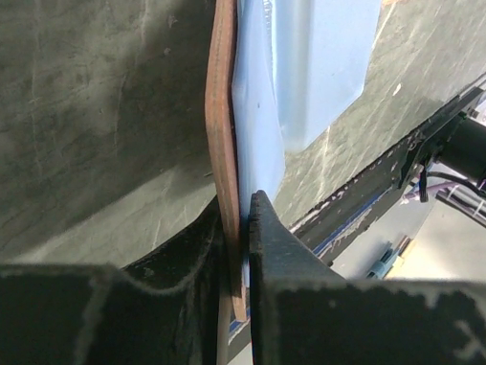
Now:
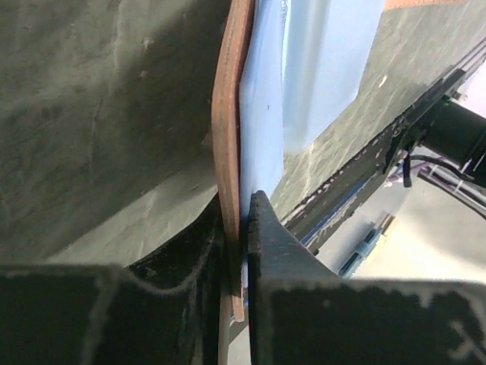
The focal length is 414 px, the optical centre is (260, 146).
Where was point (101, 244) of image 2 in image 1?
[121, 218]
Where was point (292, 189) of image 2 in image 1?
[305, 191]
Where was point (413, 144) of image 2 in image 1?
[430, 159]
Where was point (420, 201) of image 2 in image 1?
[439, 226]
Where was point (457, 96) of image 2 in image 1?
[475, 114]
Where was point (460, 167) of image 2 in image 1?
[478, 184]
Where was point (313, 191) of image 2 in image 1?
[327, 196]
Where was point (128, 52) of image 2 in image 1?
[154, 28]
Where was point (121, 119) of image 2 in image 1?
[144, 92]
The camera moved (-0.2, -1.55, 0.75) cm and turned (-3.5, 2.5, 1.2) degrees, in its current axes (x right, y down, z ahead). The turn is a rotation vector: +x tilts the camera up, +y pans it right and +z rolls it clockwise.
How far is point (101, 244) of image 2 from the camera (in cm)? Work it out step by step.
Match in image 1: (121, 218)
Lens distortion: small
With the camera's turn undone = (121, 218) rotated by (3.5, -2.5, -1.2) degrees = (103, 196)
Disparity in y = 196 - 244 = -48 px
Pixels from centre = 196 - 146 = 50 px
Depth = (focal length * move down - pixels from centre * move ahead) / disparity = (414 * (-1.55) - 50 * 0.75) / (-48) = (-641.7 - 37.5) / (-48) = -679.2 / (-48) = 14.2 cm
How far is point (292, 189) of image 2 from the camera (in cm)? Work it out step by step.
Match in image 1: (305, 191)
Lens distortion: small
With the camera's turn undone = (305, 191) rotated by (3.5, -2.5, -1.2) degrees = (287, 165)
Disparity in y = 165 - 189 = -24 px
Pixels from centre = 165 - 146 = 19 px
Depth = (focal length * move down - pixels from centre * move ahead) / disparity = (414 * (-1.55) - 19 * 0.75) / (-24) = (-641.7 - 14.25) / (-24) = -655.95 / (-24) = 27.3 cm
